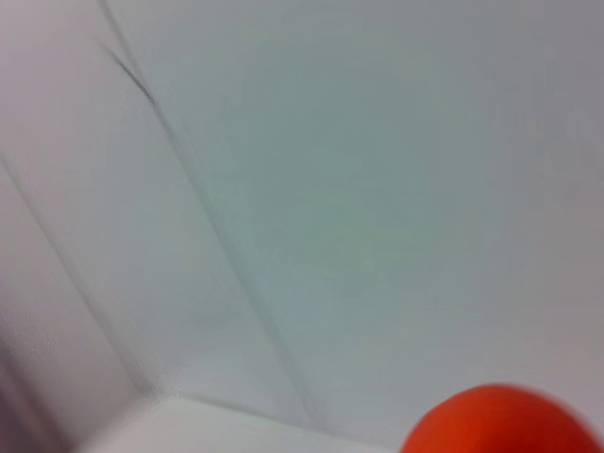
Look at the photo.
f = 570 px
Looking at point (315, 33) and point (510, 72), the one further back is point (315, 33).
Along the camera's viewing axis, point (186, 72) is 450 mm out.
distance from point (433, 212) to point (186, 72) is roughly 225 mm
The vector from point (362, 98) to point (315, 33) has a length of 50 mm.
The range from the camera to point (362, 98) is 358 mm.
Checking point (433, 212) against point (182, 58), the farther from the camera turns out to be point (182, 58).
